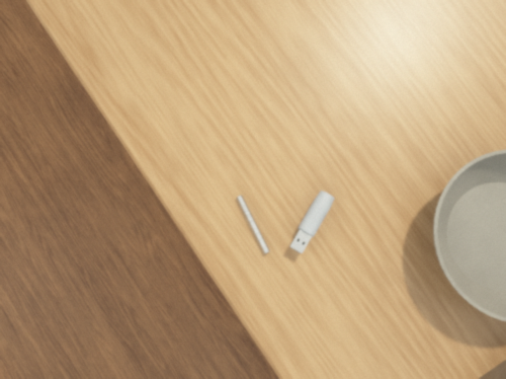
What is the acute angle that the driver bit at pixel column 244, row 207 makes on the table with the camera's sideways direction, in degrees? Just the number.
63
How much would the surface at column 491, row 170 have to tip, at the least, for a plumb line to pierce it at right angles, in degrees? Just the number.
49
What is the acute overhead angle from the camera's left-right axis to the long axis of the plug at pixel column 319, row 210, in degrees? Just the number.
59
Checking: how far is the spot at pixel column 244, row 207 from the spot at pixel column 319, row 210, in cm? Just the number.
4.5
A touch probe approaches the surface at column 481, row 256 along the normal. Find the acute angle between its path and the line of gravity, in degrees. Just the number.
0
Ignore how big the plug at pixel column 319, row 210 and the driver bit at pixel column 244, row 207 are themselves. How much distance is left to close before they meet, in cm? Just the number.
1.2
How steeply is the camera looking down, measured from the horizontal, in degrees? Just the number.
82
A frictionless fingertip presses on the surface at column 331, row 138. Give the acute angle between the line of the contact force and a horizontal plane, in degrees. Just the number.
90
